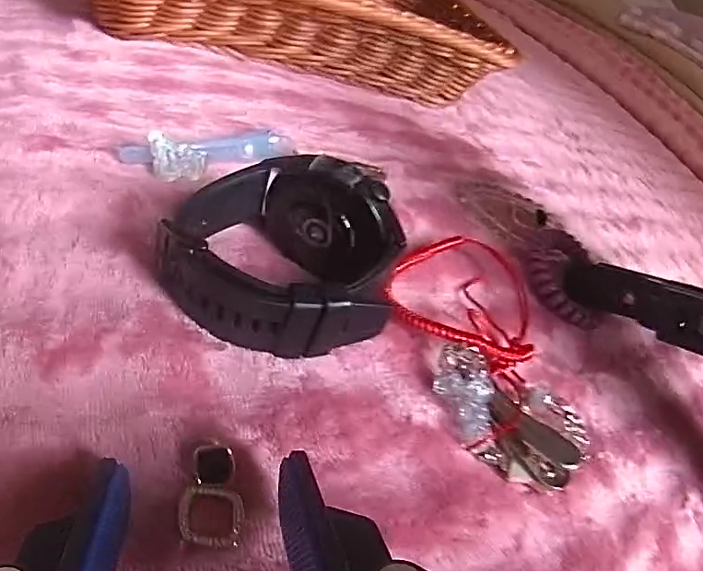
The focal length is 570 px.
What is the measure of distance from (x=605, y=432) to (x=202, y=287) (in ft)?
0.513

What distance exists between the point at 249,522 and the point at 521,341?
0.127 m

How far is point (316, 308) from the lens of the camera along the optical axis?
0.492 ft

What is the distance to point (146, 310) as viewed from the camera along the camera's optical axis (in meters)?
0.154

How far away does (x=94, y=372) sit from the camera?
0.132 meters

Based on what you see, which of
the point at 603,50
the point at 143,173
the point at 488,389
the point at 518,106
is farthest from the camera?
the point at 603,50

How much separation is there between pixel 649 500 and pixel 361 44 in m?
0.285

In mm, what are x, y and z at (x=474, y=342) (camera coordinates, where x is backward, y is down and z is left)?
(-183, 18, -41)

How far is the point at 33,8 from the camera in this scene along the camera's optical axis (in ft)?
0.997

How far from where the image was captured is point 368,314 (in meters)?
0.162

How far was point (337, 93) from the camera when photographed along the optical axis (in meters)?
0.336

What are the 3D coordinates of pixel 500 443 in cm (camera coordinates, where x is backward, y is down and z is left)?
(-16.7, 4.7, -4.8)

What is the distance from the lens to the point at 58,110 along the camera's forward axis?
0.716ft

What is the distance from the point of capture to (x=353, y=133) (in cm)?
29.6

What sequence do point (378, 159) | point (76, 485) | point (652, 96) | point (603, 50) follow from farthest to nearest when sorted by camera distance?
point (603, 50), point (652, 96), point (378, 159), point (76, 485)

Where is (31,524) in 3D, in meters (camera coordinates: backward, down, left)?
(-0.098, 0.051, 0.065)

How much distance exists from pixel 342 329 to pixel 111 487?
8.4cm

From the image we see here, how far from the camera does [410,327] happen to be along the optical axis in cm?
19.4

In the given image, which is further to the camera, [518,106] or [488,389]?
[518,106]

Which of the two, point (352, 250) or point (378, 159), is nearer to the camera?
point (352, 250)

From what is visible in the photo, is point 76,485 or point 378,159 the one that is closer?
point 76,485

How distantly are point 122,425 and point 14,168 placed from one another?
117 millimetres

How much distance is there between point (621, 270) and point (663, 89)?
83.2 cm
